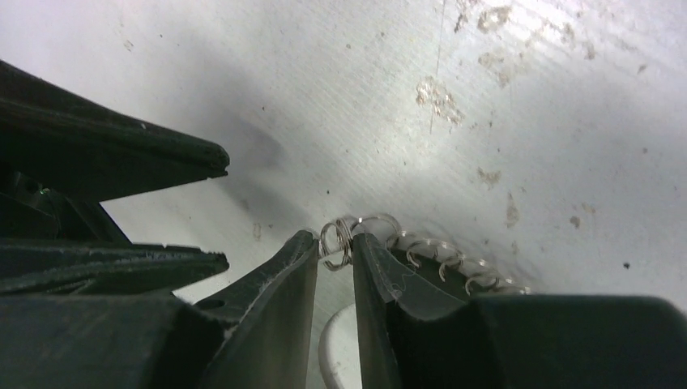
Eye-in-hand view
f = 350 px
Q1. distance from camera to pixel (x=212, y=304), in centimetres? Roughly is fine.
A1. Around 7 centimetres

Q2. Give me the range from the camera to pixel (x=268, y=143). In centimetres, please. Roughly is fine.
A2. Around 18 centimetres

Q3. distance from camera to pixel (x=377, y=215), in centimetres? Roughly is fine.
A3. Around 16 centimetres

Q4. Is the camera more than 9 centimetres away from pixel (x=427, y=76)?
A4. Yes

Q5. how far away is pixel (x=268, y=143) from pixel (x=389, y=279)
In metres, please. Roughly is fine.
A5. Around 0.12 metres

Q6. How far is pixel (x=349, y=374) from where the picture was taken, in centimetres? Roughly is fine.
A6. Around 19 centimetres

